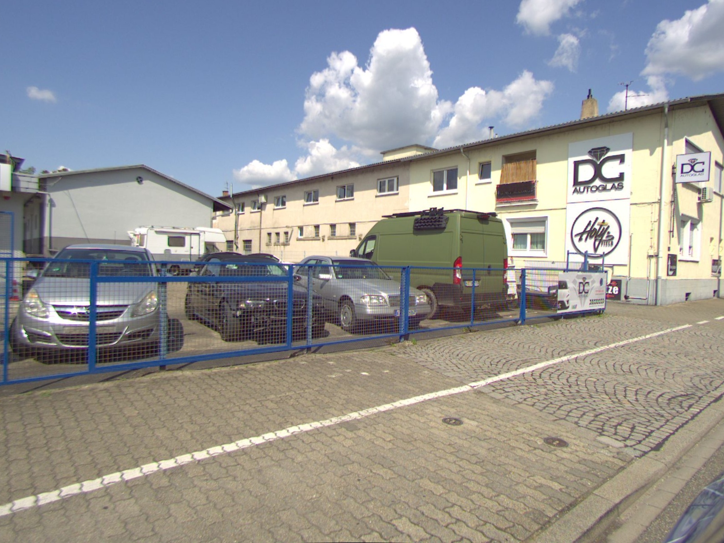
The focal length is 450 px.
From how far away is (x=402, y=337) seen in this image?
25.2ft

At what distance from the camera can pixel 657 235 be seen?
17086mm

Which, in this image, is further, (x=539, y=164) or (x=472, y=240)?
(x=539, y=164)

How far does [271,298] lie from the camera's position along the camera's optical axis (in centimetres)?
645

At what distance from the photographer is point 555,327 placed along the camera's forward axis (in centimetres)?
1001

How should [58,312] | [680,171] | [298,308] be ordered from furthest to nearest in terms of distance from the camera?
1. [680,171]
2. [298,308]
3. [58,312]

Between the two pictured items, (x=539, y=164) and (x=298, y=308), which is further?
(x=539, y=164)

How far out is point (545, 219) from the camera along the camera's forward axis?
67.5ft

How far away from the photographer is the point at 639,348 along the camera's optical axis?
26.0ft

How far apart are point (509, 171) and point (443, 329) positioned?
48.2ft

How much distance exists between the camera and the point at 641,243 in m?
17.4

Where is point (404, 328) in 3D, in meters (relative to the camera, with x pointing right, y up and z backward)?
(0.89, -1.14, -9.43)

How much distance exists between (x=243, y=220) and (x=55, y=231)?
16.9m

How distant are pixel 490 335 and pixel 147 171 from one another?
30.0 meters

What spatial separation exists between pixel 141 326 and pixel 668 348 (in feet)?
27.7

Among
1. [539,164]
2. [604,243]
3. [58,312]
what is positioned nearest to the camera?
[58,312]

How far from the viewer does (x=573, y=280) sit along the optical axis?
11771 millimetres

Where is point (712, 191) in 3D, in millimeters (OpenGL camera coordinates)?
(14583, 3200, -18776)

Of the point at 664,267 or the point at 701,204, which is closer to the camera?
the point at 664,267

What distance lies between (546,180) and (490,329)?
13292 mm

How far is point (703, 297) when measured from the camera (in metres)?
19.9

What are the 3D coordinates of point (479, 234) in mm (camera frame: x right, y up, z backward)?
(2781, 835, -10633)

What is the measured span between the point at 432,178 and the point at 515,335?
17898 mm
